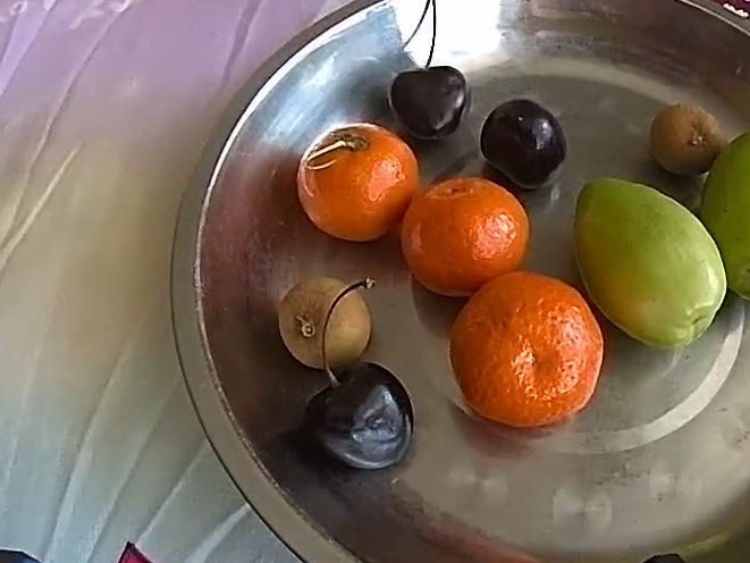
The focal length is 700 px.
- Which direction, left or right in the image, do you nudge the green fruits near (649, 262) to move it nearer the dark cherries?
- left
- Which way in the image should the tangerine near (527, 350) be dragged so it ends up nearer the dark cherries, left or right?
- left
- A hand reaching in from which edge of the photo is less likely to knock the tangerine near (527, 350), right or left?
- left
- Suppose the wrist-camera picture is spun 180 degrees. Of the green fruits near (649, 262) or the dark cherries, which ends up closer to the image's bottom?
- the green fruits
